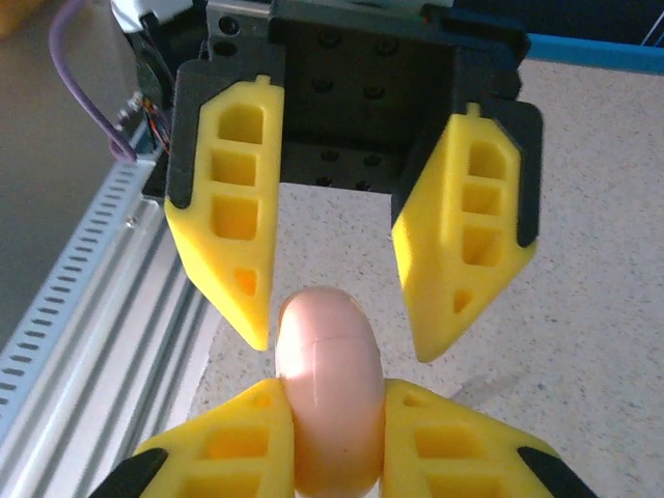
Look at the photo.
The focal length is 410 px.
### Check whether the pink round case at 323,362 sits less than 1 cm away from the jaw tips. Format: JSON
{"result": false}

